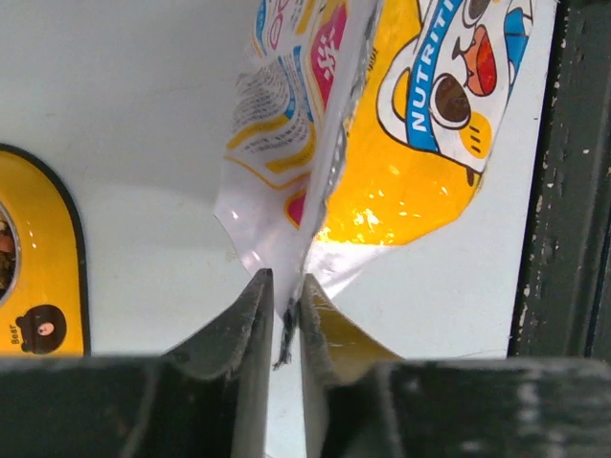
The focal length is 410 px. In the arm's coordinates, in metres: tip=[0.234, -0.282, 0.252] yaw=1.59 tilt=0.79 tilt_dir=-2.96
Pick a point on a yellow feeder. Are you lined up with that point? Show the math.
Yellow feeder: at (21, 320)
Spot straight below the gripper: (328, 223)
Error right in the picture ≈ -0.295 m
Error up in the picture ≈ -0.092 m
Picture right, in the arm's axes = (cos(yaw), sin(yaw)) = (cos(1.59), sin(1.59)) = (-0.019, 1.000)
Picture up, in the arm's axes = (-sin(yaw), cos(yaw)) = (-1.000, -0.019)
Move = error right * picture right + error up * picture up = -0.295 * (-0.019, 1.000) + (-0.092) * (-1.000, -0.019) = (0.098, -0.293) m
Target = tip + move = (0.234, -0.282) + (0.098, -0.293) = (0.332, -0.575) m
Distance to move = sqrt(0.098^2 + (-0.293)^2) = 0.309 m
Lined up (within 0.02 m)? 0.309 >= 0.02, so no
